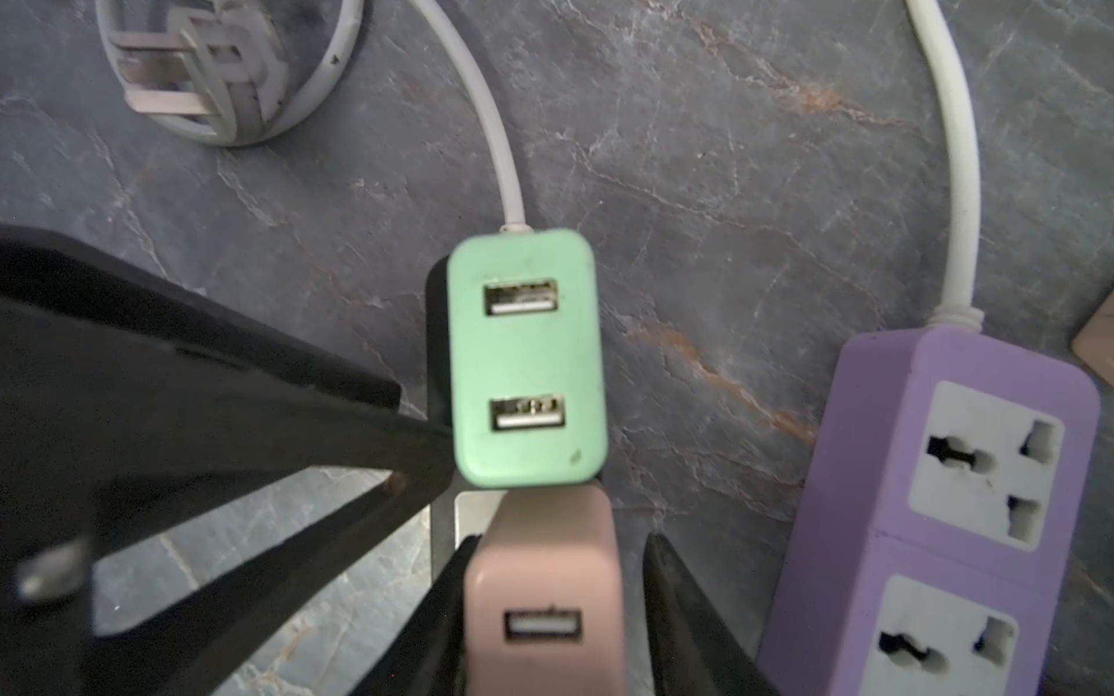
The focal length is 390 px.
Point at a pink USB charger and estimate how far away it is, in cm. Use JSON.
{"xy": [542, 578], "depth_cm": 6.2}
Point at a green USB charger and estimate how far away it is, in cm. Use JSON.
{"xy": [527, 356], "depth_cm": 6.5}
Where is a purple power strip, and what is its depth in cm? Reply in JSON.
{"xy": [940, 482], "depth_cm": 10.3}
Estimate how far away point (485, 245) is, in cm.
6.7
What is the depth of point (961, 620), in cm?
10.1
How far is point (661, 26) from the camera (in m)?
0.150
